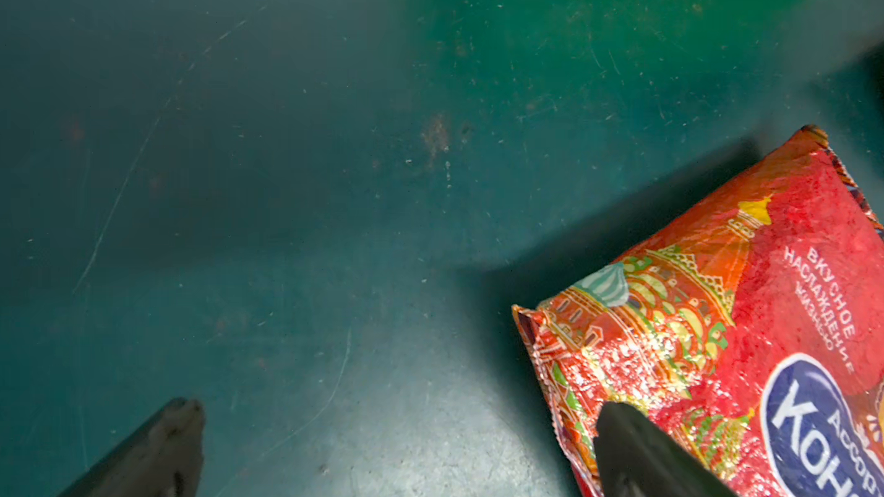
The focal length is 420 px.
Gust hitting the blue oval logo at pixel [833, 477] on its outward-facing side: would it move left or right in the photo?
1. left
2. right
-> 1. left
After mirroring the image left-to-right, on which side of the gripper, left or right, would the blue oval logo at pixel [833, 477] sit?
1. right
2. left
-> 2. left
